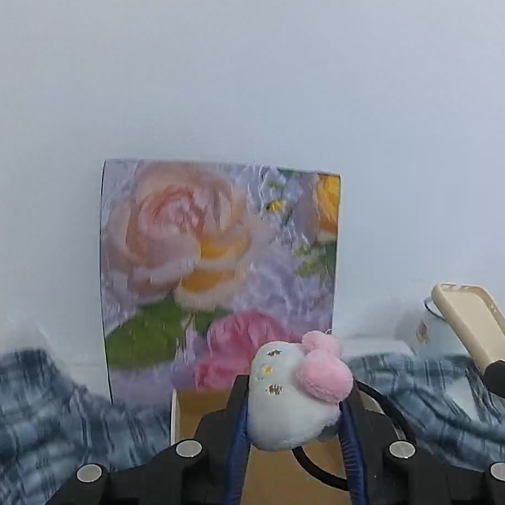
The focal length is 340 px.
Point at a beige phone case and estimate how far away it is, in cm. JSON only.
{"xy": [484, 326], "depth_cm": 20.8}
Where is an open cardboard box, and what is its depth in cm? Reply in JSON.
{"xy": [279, 499], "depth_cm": 30.0}
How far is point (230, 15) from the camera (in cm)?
30.7
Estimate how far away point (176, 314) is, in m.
0.378
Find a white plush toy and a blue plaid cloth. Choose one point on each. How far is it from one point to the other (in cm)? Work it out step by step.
White plush toy: at (290, 405), depth ≈ 9.4 cm
Blue plaid cloth: at (37, 422), depth ≈ 26.5 cm
Offset in the image plane ≈ 29.2 cm
Depth offset = 26.5 − 9.4 = 17.1 cm
Straight-line distance = √(offset in the image plane² + depth offset²) = √(29.2² + 17.1²) = 33.8 cm
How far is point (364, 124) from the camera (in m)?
0.455
